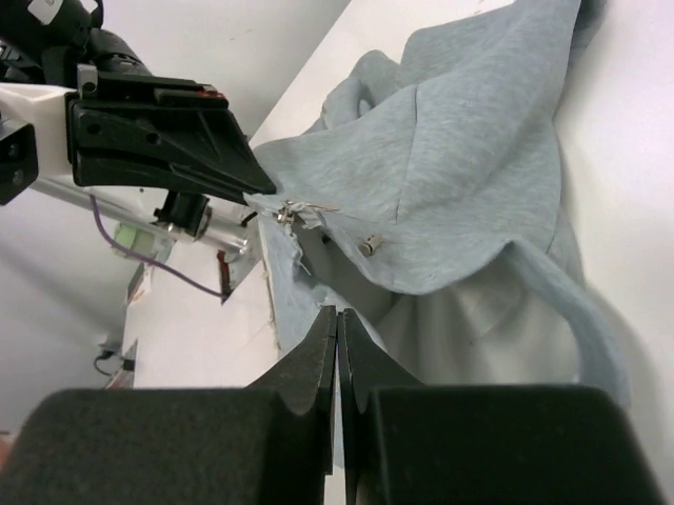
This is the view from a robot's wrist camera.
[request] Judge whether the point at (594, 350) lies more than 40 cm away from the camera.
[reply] no
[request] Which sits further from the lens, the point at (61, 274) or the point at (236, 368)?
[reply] Farther: the point at (61, 274)
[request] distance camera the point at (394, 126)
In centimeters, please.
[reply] 38.5 cm or so.
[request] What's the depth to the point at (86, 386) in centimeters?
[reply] About 146.3 cm from the camera.
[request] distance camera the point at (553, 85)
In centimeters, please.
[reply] Its depth is about 34.9 cm.
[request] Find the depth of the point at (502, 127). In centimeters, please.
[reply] Approximately 34.4 cm.
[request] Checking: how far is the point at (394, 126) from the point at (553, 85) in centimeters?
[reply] Close to 13.8 cm.
